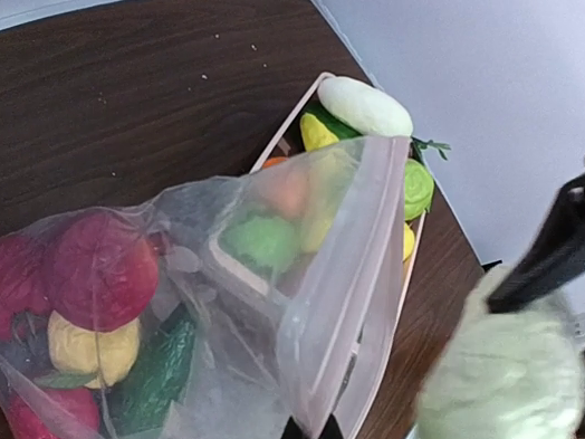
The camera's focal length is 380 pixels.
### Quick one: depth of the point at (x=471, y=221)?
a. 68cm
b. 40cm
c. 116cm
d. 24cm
a.

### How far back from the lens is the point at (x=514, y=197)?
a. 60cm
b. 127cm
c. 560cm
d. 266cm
a.

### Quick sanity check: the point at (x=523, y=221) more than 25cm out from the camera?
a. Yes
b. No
a.

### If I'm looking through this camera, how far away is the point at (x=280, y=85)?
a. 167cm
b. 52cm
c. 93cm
b.

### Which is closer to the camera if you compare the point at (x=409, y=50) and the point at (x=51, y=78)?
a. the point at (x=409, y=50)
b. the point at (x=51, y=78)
b.

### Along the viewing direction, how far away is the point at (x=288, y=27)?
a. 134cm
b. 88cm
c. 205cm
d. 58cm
d.

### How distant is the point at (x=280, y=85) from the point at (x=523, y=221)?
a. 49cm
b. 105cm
a.

